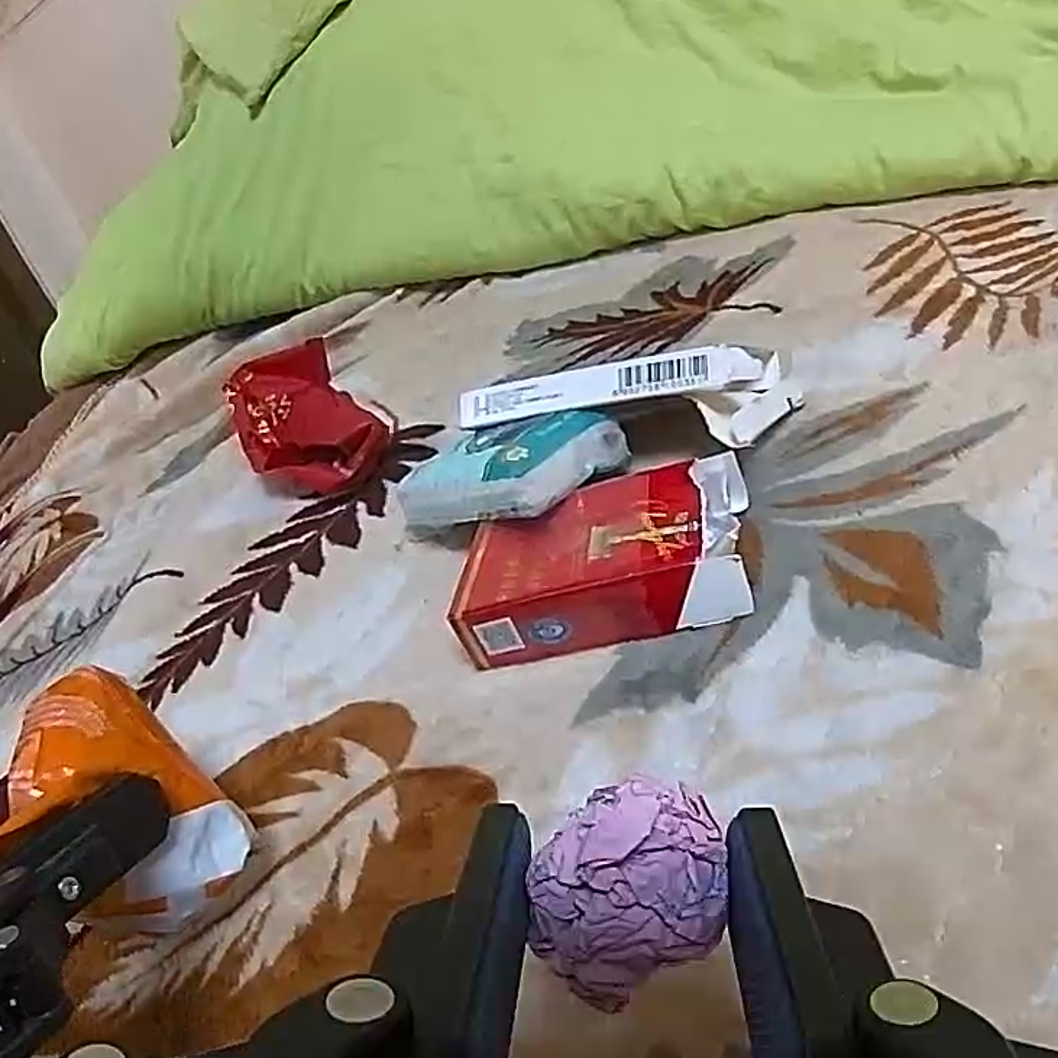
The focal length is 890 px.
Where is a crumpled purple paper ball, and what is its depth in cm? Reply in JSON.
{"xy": [630, 885], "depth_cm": 11.2}
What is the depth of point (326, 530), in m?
0.359
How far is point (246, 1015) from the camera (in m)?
0.192
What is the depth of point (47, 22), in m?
0.800
